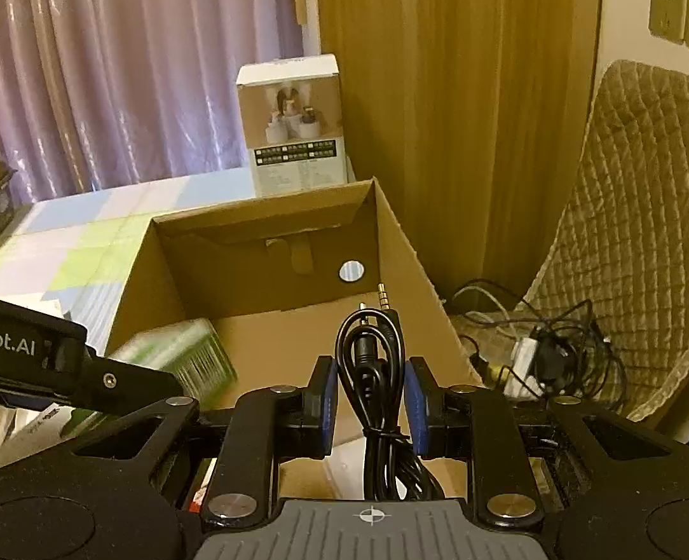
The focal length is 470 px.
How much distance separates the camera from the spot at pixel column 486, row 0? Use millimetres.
640mm
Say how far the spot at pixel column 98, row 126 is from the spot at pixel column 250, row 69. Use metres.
1.162m
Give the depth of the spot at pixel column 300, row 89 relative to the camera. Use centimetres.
55.7cm
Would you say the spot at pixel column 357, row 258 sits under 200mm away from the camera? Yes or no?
no
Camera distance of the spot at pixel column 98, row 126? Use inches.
57.0in
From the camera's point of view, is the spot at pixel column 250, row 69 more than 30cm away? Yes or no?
yes
